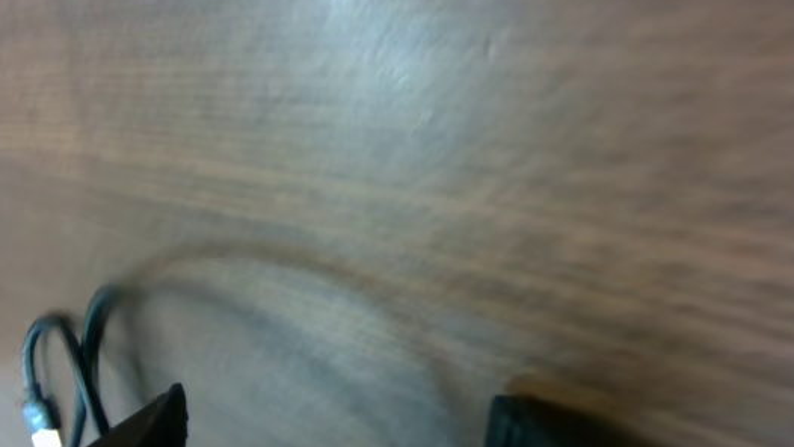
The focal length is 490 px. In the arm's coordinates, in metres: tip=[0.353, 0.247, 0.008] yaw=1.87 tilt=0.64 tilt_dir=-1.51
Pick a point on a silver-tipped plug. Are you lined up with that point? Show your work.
Silver-tipped plug: at (44, 431)
Spot straight below the gripper: (396, 374)
Gap right in the picture ≈ -0.213 m
Gap up in the picture ≈ -0.112 m
Picture right, in the arm's axes = (cos(yaw), sin(yaw)) = (cos(1.87), sin(1.87)) = (-0.295, 0.956)
Picture up, in the arm's axes = (-sin(yaw), cos(yaw)) = (-0.956, -0.295)
Move = gap right · picture right + gap up · picture up = -0.213 · (-0.295, 0.956) + (-0.112) · (-0.956, -0.295) = (0.170, -0.171) m
Goal = tip + move = (0.353, 0.247) + (0.170, -0.171) = (0.523, 0.076) m
Distance to move = √(0.170² + (-0.171)²) = 0.241 m
Lined up (within 0.02 m)? 0.241 ≥ 0.02, so no
